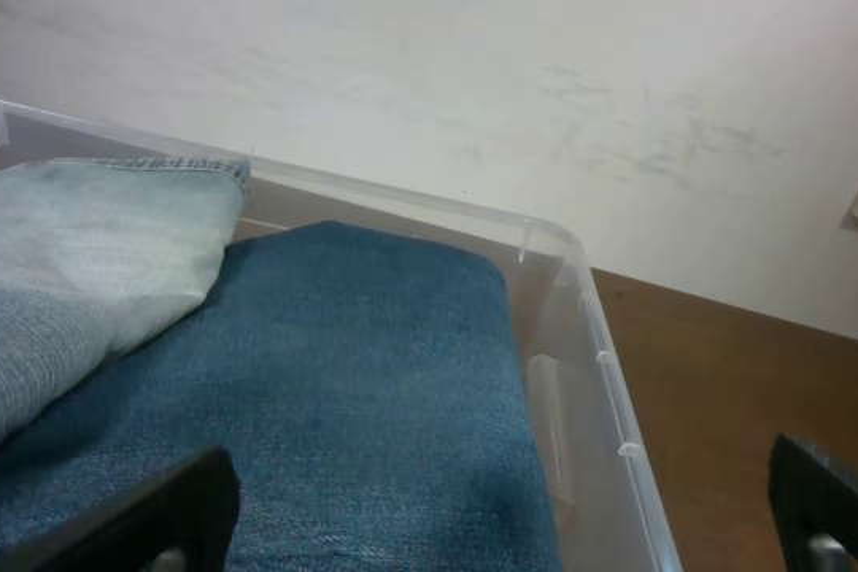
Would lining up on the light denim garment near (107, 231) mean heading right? No.
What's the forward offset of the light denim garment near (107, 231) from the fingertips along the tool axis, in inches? 6.2 in or so.
